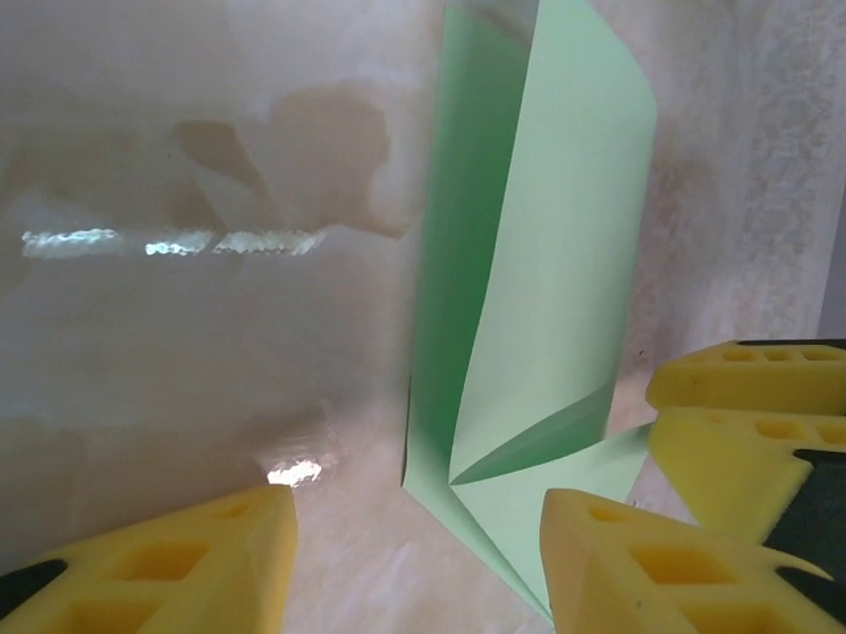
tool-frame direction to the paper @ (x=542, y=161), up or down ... up
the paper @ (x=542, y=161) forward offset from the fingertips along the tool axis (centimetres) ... 7.0
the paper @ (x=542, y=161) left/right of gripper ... right
